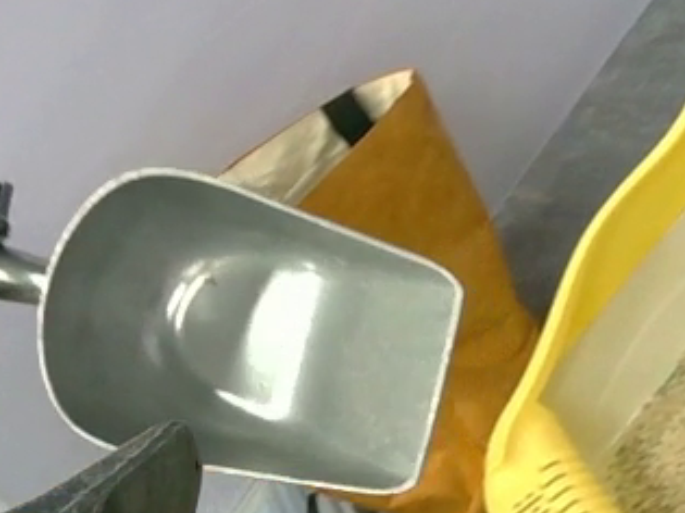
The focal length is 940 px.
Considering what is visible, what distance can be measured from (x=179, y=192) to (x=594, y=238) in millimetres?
364

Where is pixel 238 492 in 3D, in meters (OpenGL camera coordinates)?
(-0.115, -0.269, -1.072)

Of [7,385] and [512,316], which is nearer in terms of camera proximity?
[512,316]

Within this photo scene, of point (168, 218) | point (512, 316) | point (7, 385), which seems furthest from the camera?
point (7, 385)

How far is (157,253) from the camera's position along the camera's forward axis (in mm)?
295

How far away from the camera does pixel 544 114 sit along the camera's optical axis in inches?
39.75

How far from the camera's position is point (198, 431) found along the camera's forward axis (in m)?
0.283

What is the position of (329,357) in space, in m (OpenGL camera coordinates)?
(-0.003, -0.029, -0.265)

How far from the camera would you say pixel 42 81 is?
872 millimetres

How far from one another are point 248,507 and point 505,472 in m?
0.508

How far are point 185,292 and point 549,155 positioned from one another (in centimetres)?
69.1

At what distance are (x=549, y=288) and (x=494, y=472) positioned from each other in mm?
252

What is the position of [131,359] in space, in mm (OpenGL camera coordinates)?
(-63, -32, -293)

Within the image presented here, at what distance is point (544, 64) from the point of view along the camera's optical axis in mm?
988

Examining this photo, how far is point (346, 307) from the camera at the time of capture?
0.263m

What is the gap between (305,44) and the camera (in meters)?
0.919

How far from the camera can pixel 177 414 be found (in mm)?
291

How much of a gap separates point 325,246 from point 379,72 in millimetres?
709

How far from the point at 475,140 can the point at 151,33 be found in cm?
33.9

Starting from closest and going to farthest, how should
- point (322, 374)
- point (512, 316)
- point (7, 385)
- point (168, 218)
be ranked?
1. point (322, 374)
2. point (168, 218)
3. point (512, 316)
4. point (7, 385)

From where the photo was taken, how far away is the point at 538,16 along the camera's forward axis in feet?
3.184

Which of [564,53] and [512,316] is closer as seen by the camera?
[512,316]

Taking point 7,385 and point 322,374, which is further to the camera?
point 7,385
